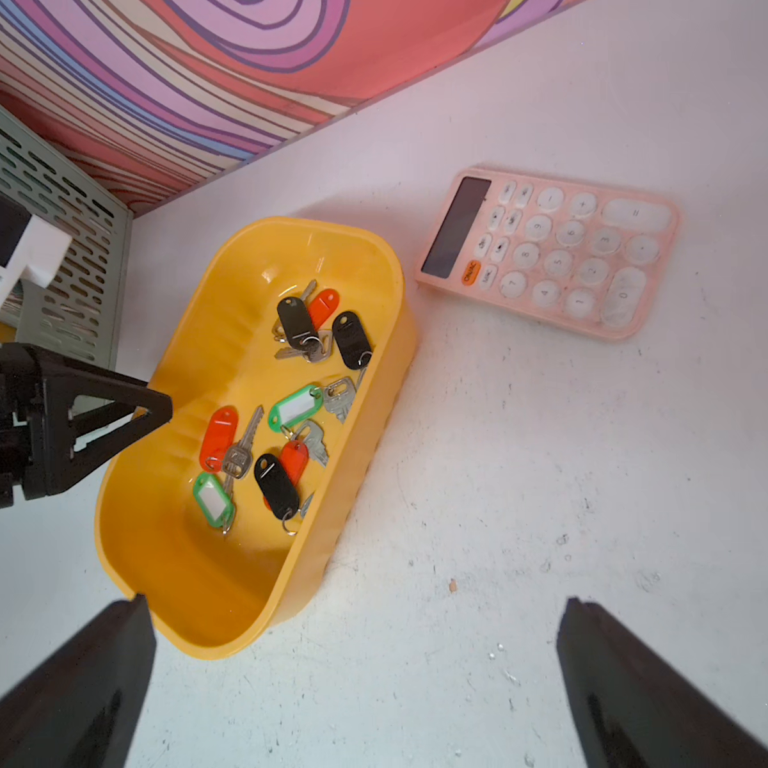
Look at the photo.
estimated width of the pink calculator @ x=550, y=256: 8.7cm
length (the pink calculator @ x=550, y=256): 13.9cm
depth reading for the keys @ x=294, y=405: 33.1cm
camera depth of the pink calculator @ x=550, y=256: 26.3cm
